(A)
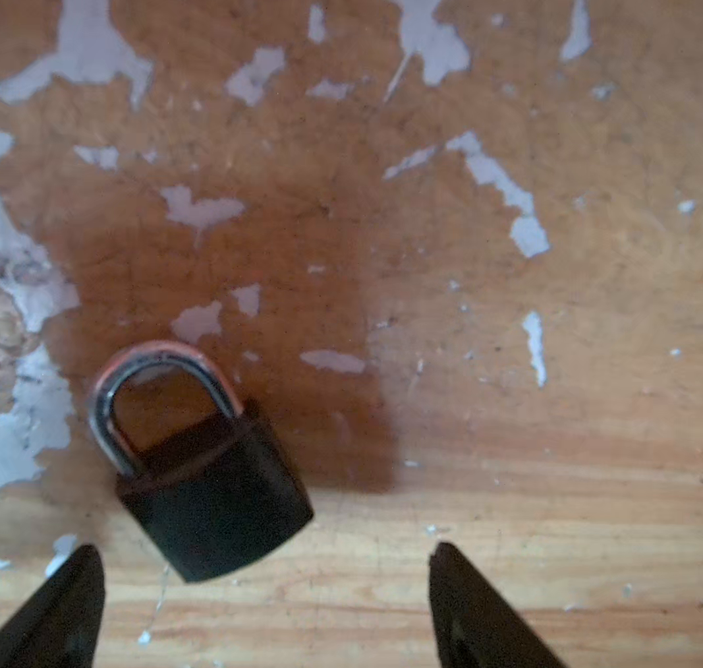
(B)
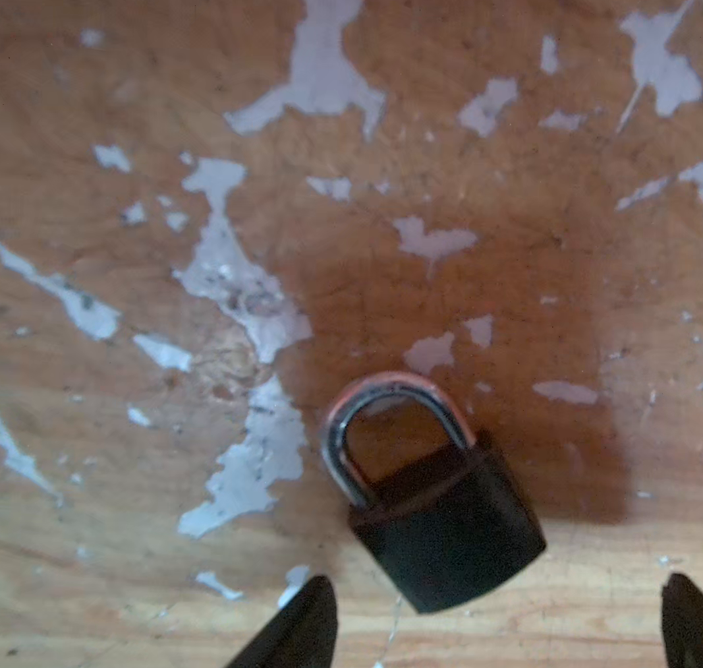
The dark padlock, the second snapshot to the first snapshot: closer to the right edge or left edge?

left edge

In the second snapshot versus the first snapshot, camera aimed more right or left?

left

